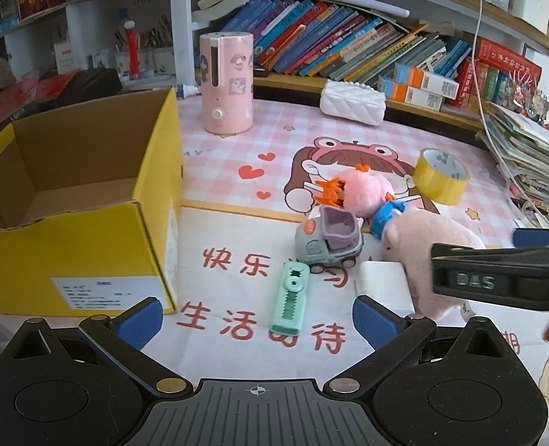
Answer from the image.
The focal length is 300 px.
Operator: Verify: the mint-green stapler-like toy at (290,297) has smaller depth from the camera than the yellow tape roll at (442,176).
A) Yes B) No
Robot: A) Yes
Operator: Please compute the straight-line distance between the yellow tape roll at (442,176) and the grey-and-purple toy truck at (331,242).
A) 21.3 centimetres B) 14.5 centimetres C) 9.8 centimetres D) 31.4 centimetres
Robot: A) 21.3 centimetres
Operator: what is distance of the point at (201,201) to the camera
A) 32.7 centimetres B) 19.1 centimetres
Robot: A) 32.7 centimetres
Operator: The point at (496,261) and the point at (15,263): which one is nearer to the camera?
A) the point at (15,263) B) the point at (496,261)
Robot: B) the point at (496,261)
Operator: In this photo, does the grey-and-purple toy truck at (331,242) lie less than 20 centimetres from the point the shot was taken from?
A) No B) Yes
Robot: A) No
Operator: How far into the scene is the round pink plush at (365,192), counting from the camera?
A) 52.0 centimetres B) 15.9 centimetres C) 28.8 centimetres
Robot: C) 28.8 centimetres
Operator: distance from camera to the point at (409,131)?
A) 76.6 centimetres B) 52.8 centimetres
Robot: B) 52.8 centimetres
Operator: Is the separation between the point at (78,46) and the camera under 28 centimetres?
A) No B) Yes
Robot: A) No
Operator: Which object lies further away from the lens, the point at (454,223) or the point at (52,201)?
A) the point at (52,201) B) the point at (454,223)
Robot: A) the point at (52,201)
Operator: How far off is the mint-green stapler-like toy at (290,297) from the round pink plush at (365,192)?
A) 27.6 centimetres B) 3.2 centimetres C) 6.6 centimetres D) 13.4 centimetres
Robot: D) 13.4 centimetres
